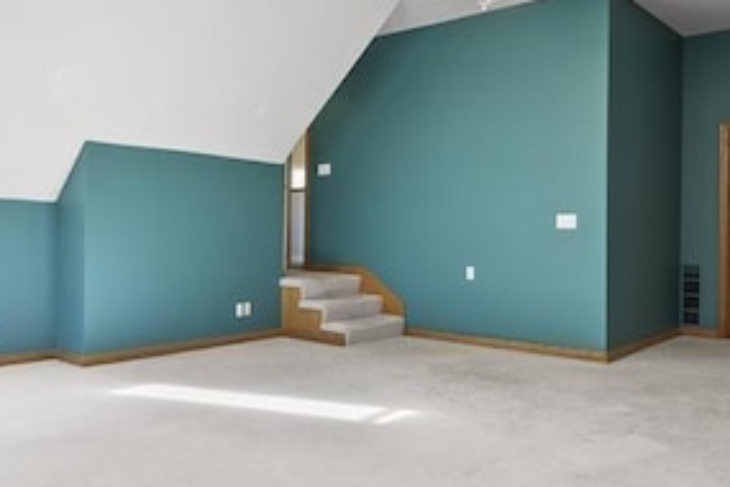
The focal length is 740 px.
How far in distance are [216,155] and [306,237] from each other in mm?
2040

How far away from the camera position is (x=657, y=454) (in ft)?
12.6

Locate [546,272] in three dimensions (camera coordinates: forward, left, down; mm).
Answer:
(6588, -1503, 248)

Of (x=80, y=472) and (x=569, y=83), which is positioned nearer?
(x=80, y=472)

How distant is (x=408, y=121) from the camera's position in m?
7.47

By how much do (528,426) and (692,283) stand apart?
4.23m

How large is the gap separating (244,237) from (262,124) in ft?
3.55

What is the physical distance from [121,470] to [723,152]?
657cm

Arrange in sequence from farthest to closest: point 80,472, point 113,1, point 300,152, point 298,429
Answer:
point 300,152
point 113,1
point 298,429
point 80,472

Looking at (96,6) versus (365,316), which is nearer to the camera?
(96,6)

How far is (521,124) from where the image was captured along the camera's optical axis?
6.72m

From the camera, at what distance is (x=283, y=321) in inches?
293

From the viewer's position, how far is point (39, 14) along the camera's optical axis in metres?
4.56

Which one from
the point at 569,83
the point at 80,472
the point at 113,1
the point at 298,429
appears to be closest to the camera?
the point at 80,472

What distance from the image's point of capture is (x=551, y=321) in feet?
21.5

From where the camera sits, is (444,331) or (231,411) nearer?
(231,411)

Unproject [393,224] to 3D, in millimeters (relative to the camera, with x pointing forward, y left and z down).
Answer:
(7611, -247, -196)

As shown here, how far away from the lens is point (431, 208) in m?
7.30

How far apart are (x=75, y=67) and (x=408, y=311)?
398 cm

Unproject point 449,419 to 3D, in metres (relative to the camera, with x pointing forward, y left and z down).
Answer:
(4.38, -0.46, 1.01)

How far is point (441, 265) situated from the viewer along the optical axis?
23.8ft

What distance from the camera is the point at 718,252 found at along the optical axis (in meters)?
7.65

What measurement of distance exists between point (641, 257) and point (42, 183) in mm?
5201
